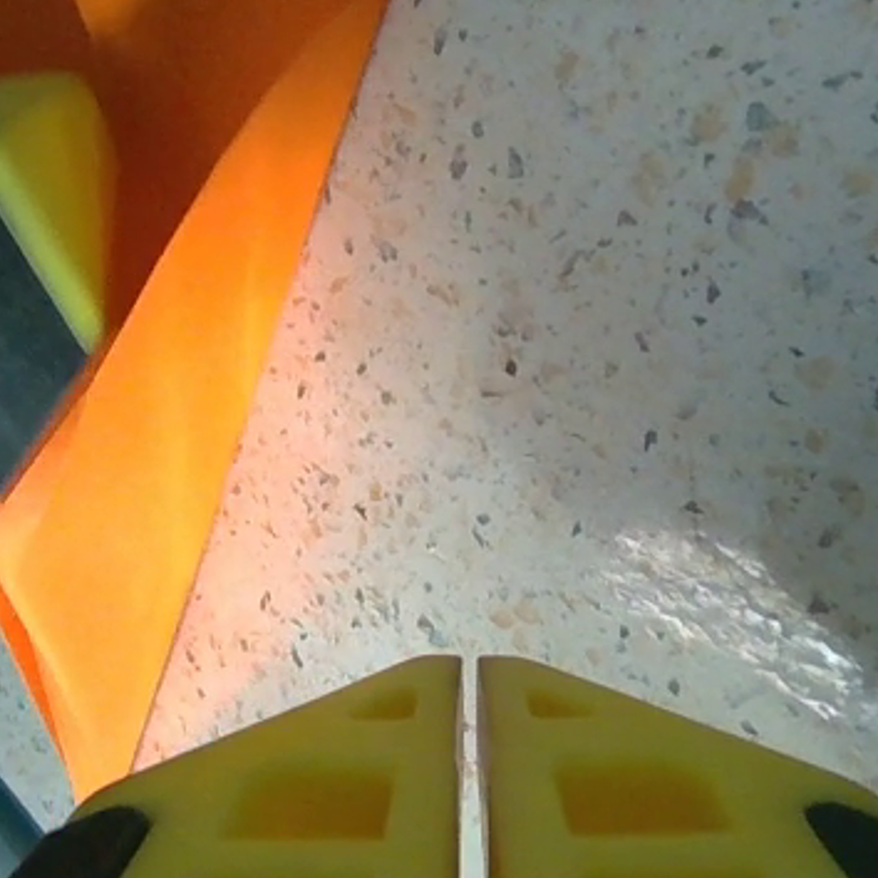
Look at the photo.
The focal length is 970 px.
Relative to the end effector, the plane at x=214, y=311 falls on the left.
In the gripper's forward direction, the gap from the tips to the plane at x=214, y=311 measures 81mm.
